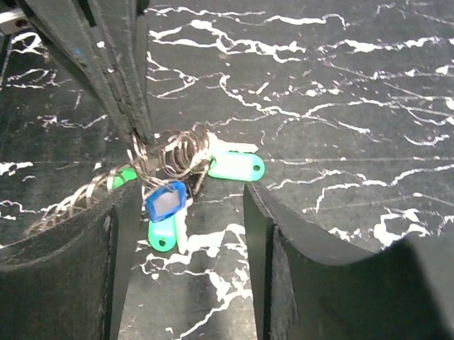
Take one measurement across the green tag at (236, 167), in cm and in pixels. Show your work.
Real size ≈ 2.3 cm
Endpoints: (235, 179), (238, 152)
Apparent size = √((238 − 235)² + (179 − 152)²) = 27 px
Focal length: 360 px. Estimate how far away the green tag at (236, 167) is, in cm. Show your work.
Depth = focal length × real size / apparent size = 360 × 2.3 / 27 = 30.7 cm
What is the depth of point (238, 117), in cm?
31.3
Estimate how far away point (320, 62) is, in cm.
34.6
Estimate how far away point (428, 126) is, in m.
0.32
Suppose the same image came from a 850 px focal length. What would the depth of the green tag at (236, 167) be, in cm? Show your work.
Depth = focal length × real size / apparent size = 850 × 2.3 / 27 = 72.4 cm
